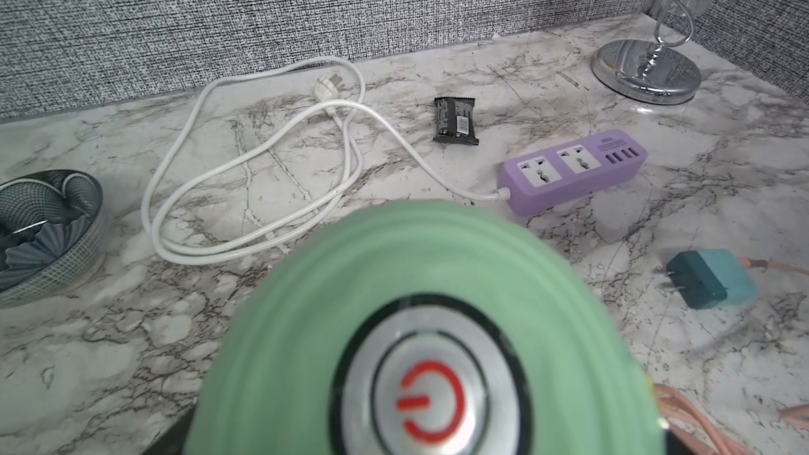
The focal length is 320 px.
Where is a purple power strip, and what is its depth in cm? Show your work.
Pixel: (549, 176)
Endpoints: (564, 143), (581, 196)
Size in the image = √((581 - 564)² + (196 - 143)²) = 56 px
Actual size ≈ 5.4 cm
Depth = focal length × actual size / size in the image = 320 × 5.4 / 56 = 30.9 cm
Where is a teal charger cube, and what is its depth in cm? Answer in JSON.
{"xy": [712, 281], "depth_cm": 25.7}
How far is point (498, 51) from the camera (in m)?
0.526
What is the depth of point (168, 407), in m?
0.219
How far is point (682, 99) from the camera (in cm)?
44.0
